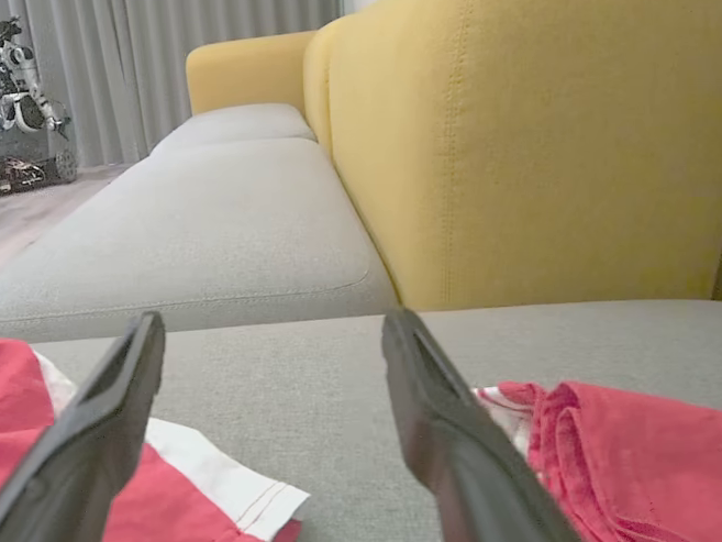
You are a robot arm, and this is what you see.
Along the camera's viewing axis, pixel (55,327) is 0.576 m out.
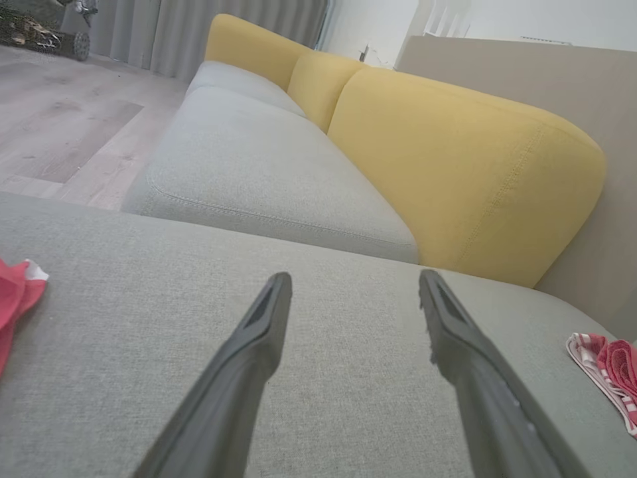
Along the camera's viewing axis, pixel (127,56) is 3.070 m out.
